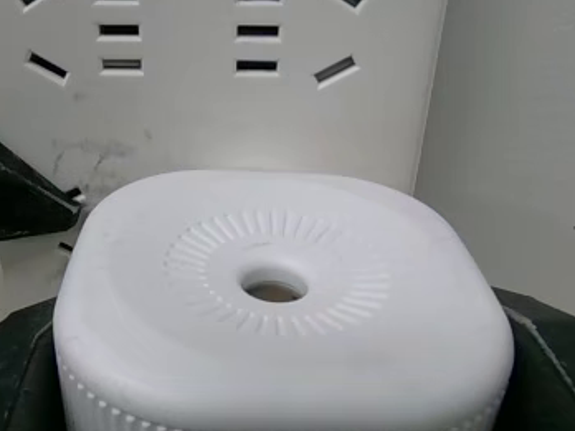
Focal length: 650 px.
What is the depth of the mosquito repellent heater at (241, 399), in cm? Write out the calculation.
Physical size ≈ 5.0 cm
Opposite edges: (61, 395), (499, 407)
Size in the image = sqrt((499 - 61)^2 + (407 - 395)^2) = 438 px
Depth = focal length * physical size / size in the image = 650 * 5.0 / 438 = 7.4 cm
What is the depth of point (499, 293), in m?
0.092
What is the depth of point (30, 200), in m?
0.117
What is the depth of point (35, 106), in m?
0.113
